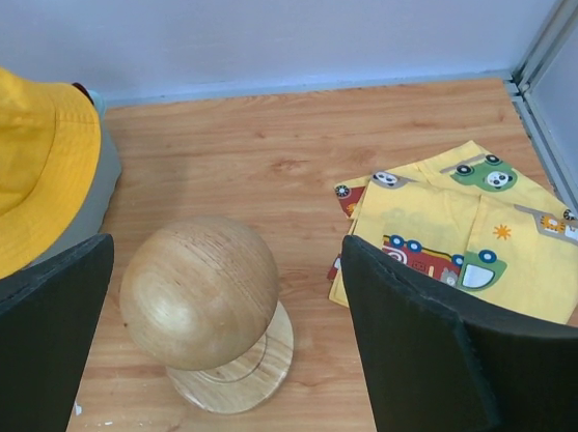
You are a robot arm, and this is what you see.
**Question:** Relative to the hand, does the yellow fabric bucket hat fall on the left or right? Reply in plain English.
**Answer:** Left, judging by the image.

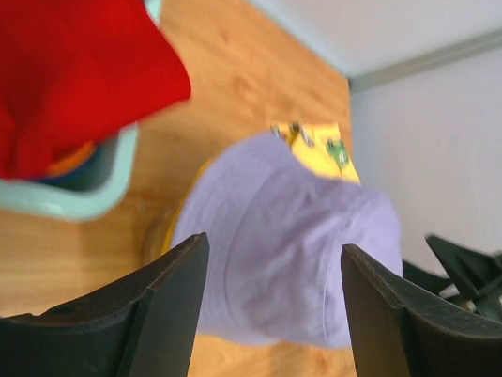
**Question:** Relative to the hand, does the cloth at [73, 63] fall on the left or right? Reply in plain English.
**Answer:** Left, judging by the image.

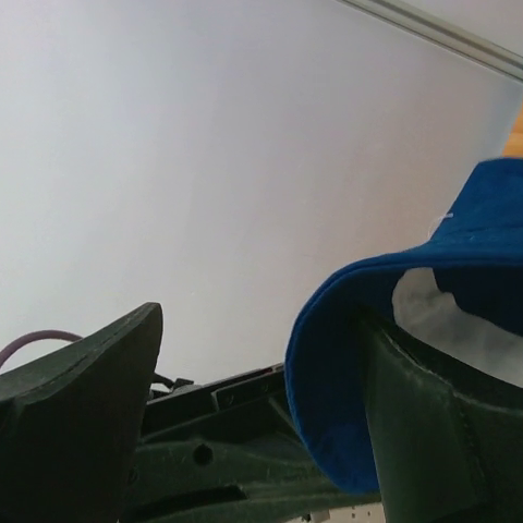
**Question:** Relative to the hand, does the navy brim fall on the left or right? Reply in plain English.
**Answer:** Right, judging by the image.

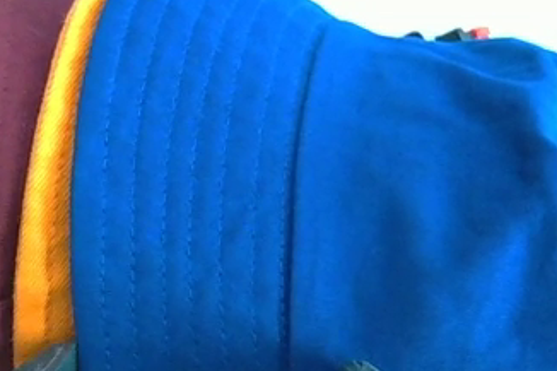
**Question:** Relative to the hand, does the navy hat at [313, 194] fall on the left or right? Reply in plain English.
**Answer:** Right, judging by the image.

